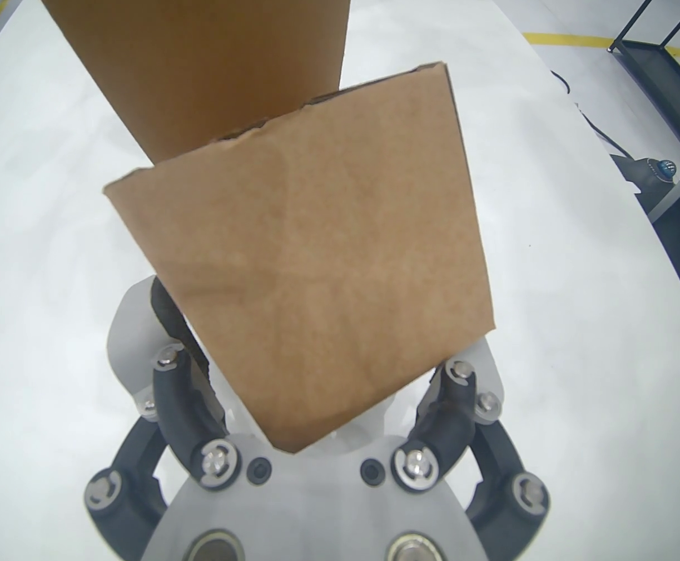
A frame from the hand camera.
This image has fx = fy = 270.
Is the distance from the camera to the spot at (293, 341) greater than the distance to the spot at (46, 54)? Yes or no?
no
What's the depth of the spot at (115, 508) in this frame (centimetres)?
approximately 5.4 cm
What's the depth to the spot at (69, 346) (centimetres)?
approximately 13.0 cm
I need to know which of the spot at (114, 231) and the spot at (389, 446) is farther from the camera.
the spot at (114, 231)
How far would I have to move to get from the spot at (46, 54) to the spot at (389, 446) in a straight line (centimetres)?
approximately 43.1 cm
Give me the range from the camera to the spot at (179, 229). I need it in centimetres.
approximately 5.8 cm
Distance, the spot at (114, 231) to the spot at (69, 346) (centimetres)?
approximately 7.4 cm
